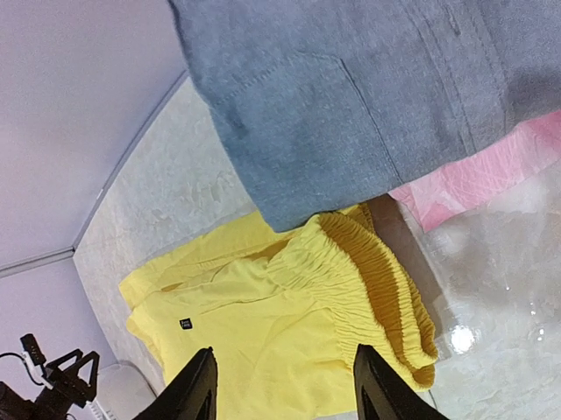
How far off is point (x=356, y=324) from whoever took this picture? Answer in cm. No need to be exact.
19

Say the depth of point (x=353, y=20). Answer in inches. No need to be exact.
4

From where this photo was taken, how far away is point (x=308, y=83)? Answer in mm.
132

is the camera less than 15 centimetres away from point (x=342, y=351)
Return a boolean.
False

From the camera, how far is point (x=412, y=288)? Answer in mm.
201

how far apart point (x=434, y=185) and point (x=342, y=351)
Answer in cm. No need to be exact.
14

